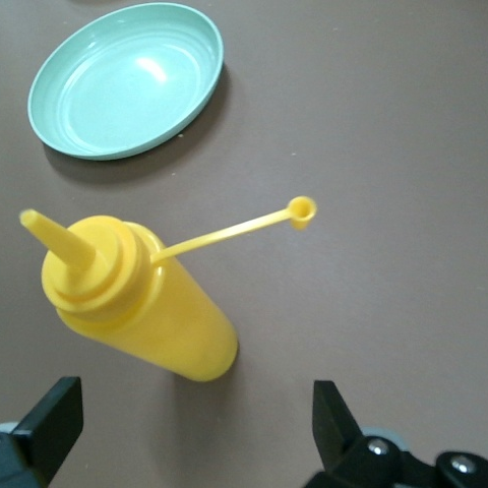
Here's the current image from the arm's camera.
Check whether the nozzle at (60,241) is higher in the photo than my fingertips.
yes
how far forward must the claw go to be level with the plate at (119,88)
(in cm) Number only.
25.4
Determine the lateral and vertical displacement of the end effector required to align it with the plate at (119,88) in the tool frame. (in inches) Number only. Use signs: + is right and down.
-3.7, -7.4
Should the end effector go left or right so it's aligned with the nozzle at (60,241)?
left
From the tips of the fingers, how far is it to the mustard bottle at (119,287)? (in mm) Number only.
62
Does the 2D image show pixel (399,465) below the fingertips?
yes
